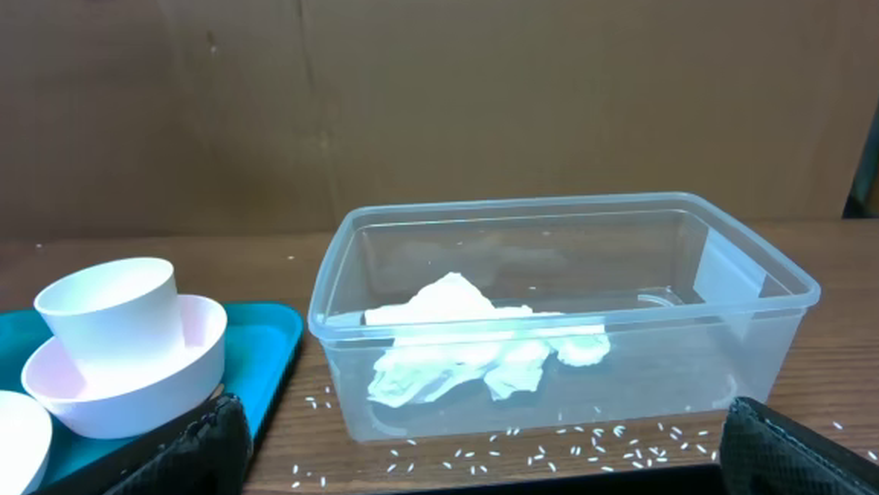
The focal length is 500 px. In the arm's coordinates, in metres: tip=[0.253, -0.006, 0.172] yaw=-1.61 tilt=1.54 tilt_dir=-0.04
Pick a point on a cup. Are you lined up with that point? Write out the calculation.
Cup: pixel (136, 301)
Where the gripper would land if lowered straight down: below the picture
Gap right in the picture ≈ -0.225 m
Gap up in the picture ≈ 0.195 m
Picture right, in the arm's axes = (cos(yaw), sin(yaw)) = (cos(-1.61), sin(-1.61)) = (-0.039, -0.999)
Picture up, in the arm's axes = (-sin(yaw), cos(yaw)) = (0.999, -0.039)
Move = gap right × picture right + gap up × picture up = -0.225 × (-0.039, -0.999) + 0.195 × (0.999, -0.039) = (0.204, 0.217) m
Goal = tip + move = (0.253, -0.006) + (0.204, 0.217) = (0.457, 0.211) m
Length of the move = √(0.204² + 0.217²) = 0.298 m
Lined up (within 0.02 m)? 0.298 ≥ 0.02, so no
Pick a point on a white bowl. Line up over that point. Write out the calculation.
White bowl: pixel (106, 410)
Where the gripper would land if lowered straight down: below the picture
Gap right in the picture ≈ -0.230 m
Gap up in the picture ≈ 0.149 m
Picture right, in the arm's axes = (cos(yaw), sin(yaw)) = (cos(-1.61), sin(-1.61)) = (-0.039, -0.999)
Picture up, in the arm's axes = (-sin(yaw), cos(yaw)) = (0.999, -0.039)
Move = gap right × picture right + gap up × picture up = -0.230 × (-0.039, -0.999) + 0.149 × (0.999, -0.039) = (0.158, 0.224) m
Goal = tip + move = (0.253, -0.006) + (0.158, 0.224) = (0.411, 0.218) m
Length of the move = √(0.158² + 0.224²) = 0.274 m
Already lined up (within 0.02 m)? 0.274 ≥ 0.02, so no
